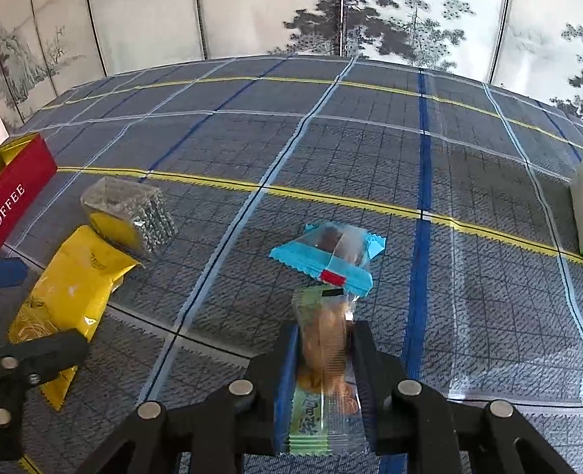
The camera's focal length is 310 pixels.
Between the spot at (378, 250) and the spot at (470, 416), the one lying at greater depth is the spot at (378, 250).
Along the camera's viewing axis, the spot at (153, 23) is 0.83 m out.
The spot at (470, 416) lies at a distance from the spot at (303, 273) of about 0.10 m.
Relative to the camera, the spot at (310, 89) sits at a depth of 0.32 m.
